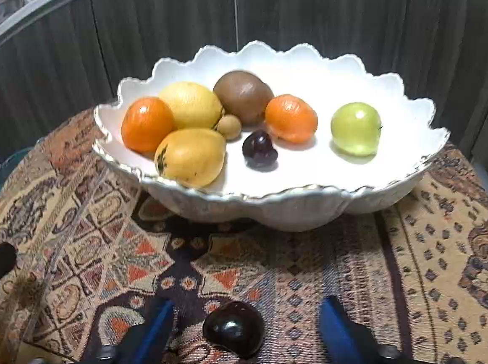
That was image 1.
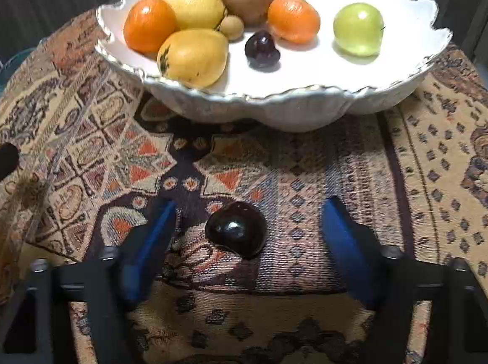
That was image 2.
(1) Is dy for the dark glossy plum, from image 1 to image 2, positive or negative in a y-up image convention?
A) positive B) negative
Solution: A)
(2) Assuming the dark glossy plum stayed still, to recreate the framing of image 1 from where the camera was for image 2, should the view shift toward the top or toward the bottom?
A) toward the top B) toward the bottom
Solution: A)
